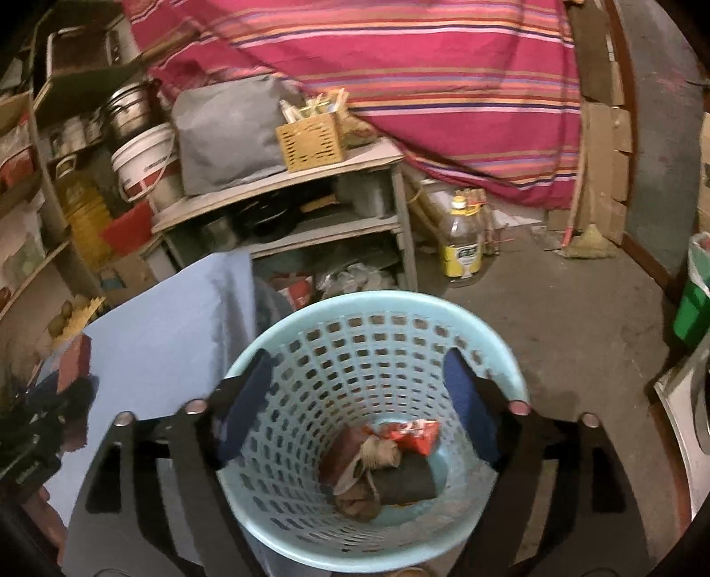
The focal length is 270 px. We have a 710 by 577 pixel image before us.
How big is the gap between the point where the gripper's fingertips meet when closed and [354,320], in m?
0.169

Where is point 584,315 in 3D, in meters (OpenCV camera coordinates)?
(0.854, 0.122, 0.746)

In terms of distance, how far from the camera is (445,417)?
0.314 metres

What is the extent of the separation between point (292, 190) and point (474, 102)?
757 millimetres

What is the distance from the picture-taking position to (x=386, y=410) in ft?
1.269

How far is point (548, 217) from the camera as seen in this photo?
1.161 m

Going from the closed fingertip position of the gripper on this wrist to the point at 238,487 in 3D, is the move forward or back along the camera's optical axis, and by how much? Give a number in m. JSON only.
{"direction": "forward", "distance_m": 0.029}

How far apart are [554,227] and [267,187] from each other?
1.376m

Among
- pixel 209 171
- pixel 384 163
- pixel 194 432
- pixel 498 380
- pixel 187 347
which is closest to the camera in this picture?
pixel 194 432

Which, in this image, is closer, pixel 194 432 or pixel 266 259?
pixel 194 432

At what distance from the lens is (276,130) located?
0.612m

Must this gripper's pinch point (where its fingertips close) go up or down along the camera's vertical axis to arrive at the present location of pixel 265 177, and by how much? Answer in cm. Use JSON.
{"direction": "up", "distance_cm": 34.1}

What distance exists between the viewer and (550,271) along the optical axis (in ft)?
3.158

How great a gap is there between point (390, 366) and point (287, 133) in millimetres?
602

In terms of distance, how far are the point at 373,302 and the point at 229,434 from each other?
22.4cm

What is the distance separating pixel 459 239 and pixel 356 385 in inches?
29.44

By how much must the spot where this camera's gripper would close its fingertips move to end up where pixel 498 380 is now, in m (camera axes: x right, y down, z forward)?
(0.116, 0.043, 0.062)

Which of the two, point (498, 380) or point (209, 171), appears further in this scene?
point (209, 171)

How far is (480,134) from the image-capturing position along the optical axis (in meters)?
0.877

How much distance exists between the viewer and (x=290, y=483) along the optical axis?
0.789ft

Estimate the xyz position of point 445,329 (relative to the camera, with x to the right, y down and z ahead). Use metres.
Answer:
(0.090, 0.046, 0.259)

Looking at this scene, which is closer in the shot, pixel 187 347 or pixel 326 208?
pixel 187 347

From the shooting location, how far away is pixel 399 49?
0.691 metres

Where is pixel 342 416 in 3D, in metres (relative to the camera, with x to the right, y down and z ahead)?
(-0.018, 0.195, 0.367)

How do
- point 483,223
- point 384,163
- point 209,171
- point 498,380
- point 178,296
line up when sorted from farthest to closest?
1. point 483,223
2. point 209,171
3. point 384,163
4. point 178,296
5. point 498,380

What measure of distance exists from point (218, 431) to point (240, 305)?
36.3 centimetres

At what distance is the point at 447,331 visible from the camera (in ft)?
0.848
